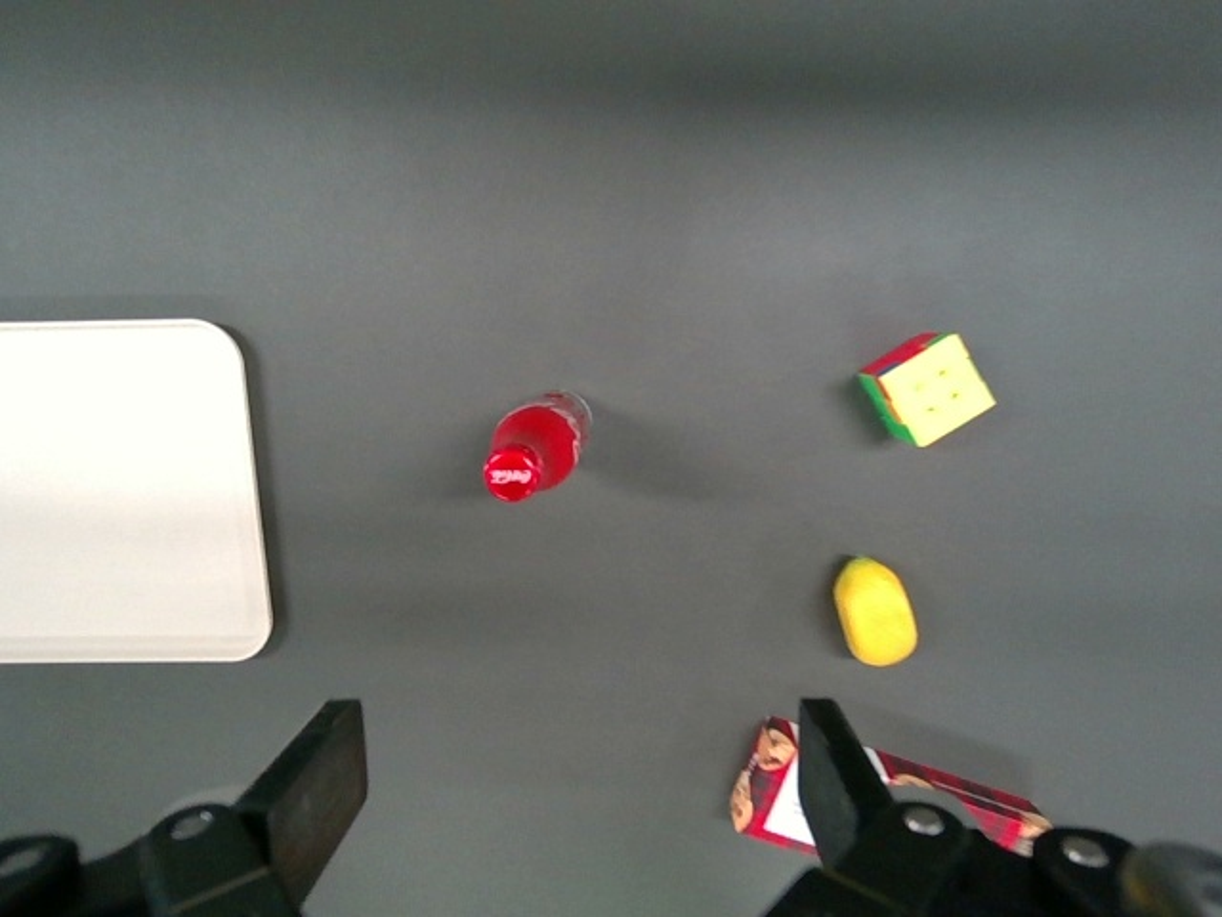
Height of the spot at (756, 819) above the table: 4 centimeters.
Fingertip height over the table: 40 centimeters.
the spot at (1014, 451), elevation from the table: 0 centimeters.
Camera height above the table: 54 centimeters.
